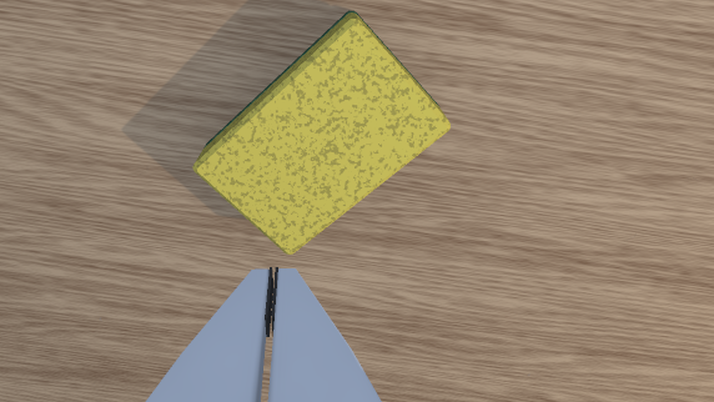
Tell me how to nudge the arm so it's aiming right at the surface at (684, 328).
right by 20.0 centimetres, down by 11.7 centimetres
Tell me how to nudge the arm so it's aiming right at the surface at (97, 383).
left by 11.0 centimetres, down by 16.4 centimetres
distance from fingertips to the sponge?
8.5 centimetres
